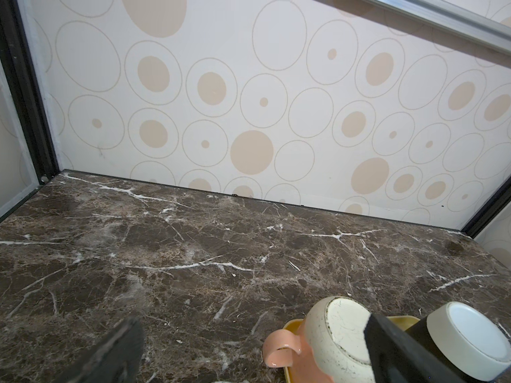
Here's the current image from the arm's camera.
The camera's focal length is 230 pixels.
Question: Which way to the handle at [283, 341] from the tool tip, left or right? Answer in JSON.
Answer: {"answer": "right"}

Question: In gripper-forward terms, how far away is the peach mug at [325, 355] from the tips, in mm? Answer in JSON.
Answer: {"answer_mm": 68}

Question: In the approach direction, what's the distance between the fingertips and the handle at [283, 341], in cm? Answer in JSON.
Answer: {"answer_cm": 9.2}

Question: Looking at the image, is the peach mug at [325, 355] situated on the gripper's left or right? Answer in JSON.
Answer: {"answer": "right"}

